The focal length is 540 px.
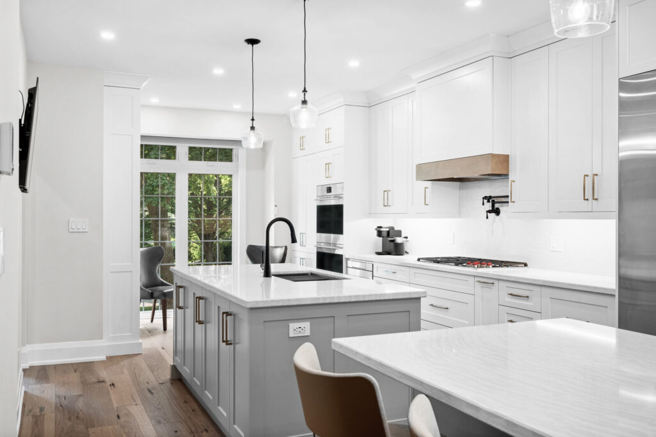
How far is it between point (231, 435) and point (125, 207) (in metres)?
2.97

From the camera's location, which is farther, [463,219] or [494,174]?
[463,219]

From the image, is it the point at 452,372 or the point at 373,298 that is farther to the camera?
the point at 373,298

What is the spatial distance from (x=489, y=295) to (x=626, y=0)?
2031mm

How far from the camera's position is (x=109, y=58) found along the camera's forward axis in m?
4.56

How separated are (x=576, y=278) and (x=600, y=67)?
53.1 inches

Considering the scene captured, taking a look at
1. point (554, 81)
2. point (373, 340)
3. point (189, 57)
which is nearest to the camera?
point (373, 340)

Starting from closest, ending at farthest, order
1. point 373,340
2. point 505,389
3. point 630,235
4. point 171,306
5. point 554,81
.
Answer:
point 505,389 → point 373,340 → point 630,235 → point 554,81 → point 171,306

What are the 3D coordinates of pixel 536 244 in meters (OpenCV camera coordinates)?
(1.63, 0.20, 4.20)

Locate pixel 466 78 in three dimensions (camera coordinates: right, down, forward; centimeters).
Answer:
(111, -113, 430)

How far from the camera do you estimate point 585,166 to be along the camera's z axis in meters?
3.46

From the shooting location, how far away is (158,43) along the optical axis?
4191mm

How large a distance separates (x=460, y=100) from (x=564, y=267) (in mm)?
1537

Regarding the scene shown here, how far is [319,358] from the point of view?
2.64m

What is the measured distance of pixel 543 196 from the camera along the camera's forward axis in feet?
12.3

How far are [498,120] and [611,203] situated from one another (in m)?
1.10

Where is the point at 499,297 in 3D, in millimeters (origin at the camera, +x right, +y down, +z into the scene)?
(1198, 551, 3750)

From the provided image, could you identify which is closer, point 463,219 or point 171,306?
point 463,219

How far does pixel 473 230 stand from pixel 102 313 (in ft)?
11.3

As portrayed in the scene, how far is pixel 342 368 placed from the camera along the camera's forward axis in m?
2.70

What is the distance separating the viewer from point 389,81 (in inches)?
211

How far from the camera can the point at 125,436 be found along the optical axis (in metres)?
3.04

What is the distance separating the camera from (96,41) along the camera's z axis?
4.12m
